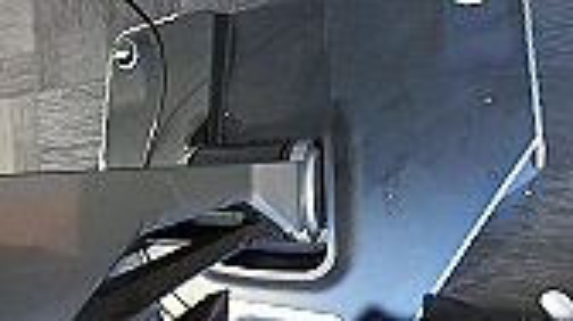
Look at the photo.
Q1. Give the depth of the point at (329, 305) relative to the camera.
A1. The camera is 0.38m from the point at (329, 305).

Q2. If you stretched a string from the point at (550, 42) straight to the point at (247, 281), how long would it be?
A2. Around 0.54m, point to point.

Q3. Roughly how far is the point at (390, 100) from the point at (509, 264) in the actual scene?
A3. I'd say 0.31m.

